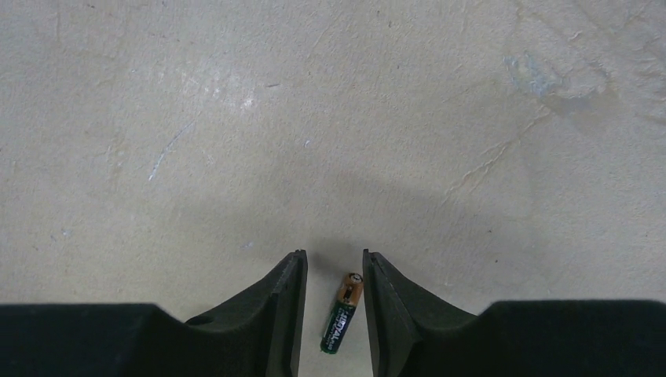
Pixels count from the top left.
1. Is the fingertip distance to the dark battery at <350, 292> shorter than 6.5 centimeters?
Yes.
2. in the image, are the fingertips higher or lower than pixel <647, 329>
Higher.
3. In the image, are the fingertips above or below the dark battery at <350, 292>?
Above.
